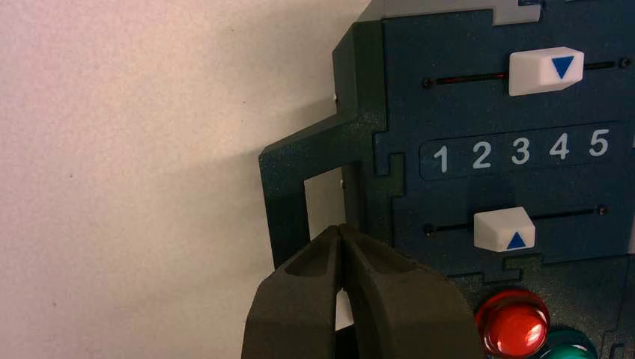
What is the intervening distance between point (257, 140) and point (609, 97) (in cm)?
16.4

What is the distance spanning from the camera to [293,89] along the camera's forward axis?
19.1 centimetres

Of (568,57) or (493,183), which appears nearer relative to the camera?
(568,57)

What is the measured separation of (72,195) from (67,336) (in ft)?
0.363

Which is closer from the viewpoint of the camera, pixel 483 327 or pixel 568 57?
pixel 568 57

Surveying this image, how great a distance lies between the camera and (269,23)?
0.181 meters

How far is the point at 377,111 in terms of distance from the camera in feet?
0.373

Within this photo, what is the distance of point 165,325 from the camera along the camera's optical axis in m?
0.233

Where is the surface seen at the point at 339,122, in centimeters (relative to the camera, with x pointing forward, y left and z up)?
(11.8, -0.8, 2.1)

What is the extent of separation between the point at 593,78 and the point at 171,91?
19.8 cm

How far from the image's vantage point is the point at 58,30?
0.178 metres

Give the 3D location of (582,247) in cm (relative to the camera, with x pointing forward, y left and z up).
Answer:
(13.3, -11.0, -2.8)

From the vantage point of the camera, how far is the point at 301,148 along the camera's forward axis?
0.116 metres

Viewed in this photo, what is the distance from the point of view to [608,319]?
0.144m

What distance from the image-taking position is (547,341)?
0.142 metres

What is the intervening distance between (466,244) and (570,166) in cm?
4.9

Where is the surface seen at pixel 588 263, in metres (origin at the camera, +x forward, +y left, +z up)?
(0.135, -0.114, -0.035)

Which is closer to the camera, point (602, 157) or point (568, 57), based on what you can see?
point (568, 57)

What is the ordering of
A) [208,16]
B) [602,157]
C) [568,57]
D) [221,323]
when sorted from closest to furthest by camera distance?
[568,57], [602,157], [208,16], [221,323]

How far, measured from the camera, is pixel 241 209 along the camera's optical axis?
8.26 inches

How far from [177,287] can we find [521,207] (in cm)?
21.3

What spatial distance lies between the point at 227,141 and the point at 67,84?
0.315 feet

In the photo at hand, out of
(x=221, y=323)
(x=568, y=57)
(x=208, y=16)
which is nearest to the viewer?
(x=568, y=57)
